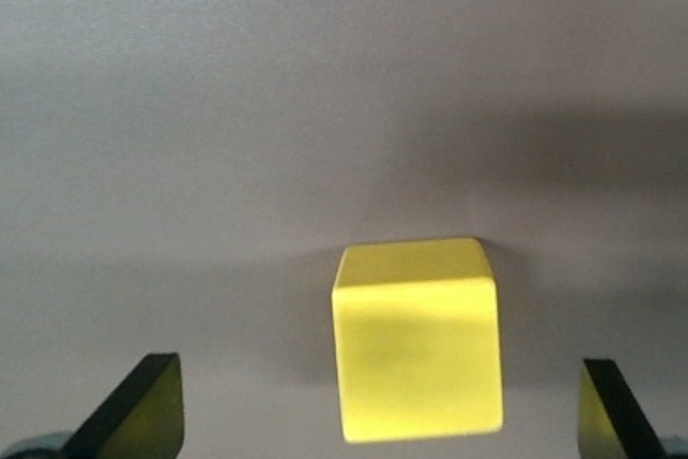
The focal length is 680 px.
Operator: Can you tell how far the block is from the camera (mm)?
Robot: 207
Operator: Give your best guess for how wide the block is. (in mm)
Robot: 50
